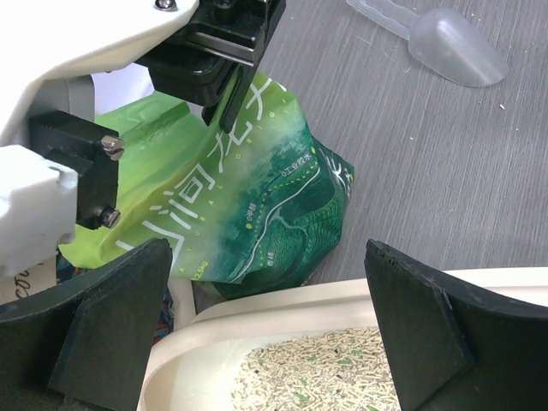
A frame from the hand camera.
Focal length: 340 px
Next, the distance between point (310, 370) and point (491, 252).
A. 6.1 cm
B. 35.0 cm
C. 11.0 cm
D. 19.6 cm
D

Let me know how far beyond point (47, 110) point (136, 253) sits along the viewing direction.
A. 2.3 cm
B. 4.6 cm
B

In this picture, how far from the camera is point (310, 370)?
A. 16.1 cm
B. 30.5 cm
B

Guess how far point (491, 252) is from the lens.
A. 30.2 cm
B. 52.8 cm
A

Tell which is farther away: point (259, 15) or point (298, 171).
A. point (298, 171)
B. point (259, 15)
A

